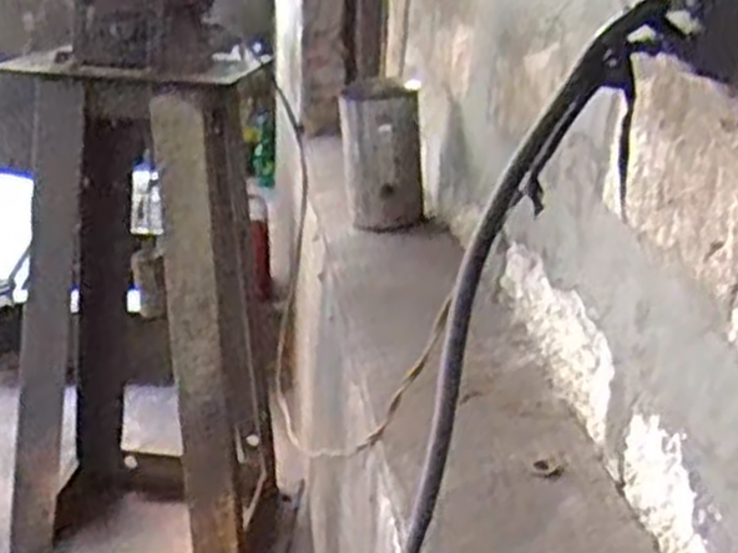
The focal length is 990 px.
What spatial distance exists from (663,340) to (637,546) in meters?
0.15

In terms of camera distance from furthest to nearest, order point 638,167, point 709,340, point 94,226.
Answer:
1. point 94,226
2. point 638,167
3. point 709,340

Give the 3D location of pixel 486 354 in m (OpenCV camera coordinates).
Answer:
(0.121, 0.080, 1.018)

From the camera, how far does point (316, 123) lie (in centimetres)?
214.8

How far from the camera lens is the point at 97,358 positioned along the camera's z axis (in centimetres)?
164.1

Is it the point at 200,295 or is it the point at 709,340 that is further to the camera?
the point at 200,295

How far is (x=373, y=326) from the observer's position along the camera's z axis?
1.10 m

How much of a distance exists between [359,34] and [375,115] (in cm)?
67.5

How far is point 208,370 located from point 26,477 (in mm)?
312

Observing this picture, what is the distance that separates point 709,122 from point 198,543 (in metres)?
0.99

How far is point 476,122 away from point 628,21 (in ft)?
2.36

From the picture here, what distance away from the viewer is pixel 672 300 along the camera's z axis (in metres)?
0.72

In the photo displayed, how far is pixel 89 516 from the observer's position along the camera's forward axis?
1638 mm

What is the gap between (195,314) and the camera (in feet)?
4.35

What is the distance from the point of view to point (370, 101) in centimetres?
142.4

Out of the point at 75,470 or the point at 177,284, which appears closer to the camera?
the point at 177,284

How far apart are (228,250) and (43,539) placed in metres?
0.49

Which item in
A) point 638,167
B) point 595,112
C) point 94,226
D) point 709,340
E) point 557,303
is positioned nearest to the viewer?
point 709,340

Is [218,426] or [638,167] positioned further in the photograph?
[218,426]

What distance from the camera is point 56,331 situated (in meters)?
1.35

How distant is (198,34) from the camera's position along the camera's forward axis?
4.339 ft

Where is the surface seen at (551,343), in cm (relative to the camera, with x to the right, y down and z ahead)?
(18.2, 6.7, 99.4)

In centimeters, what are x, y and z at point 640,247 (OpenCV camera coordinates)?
(21.2, -2.3, 77.8)
